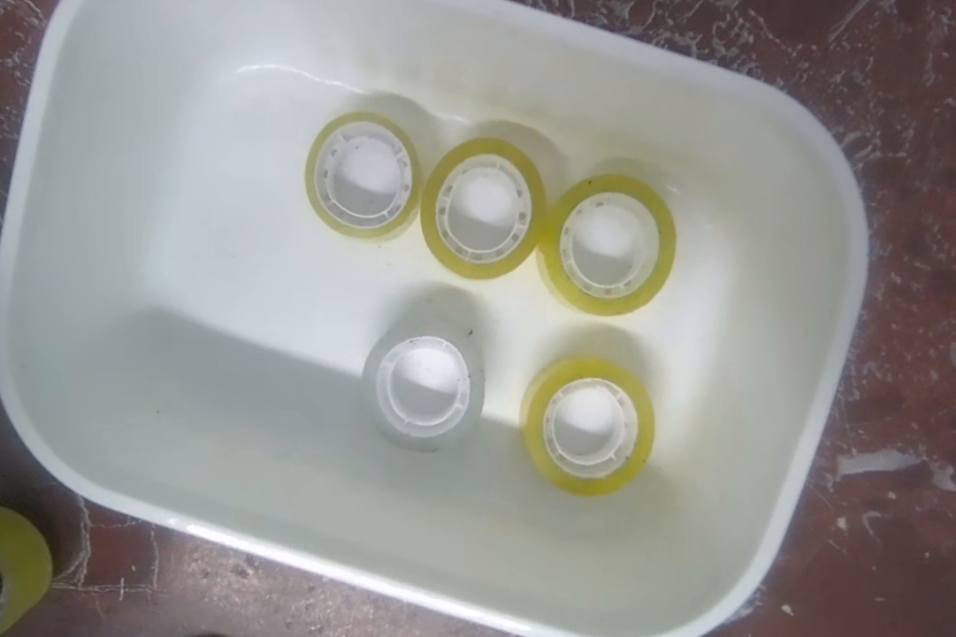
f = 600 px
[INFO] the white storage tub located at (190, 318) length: 0.25 m
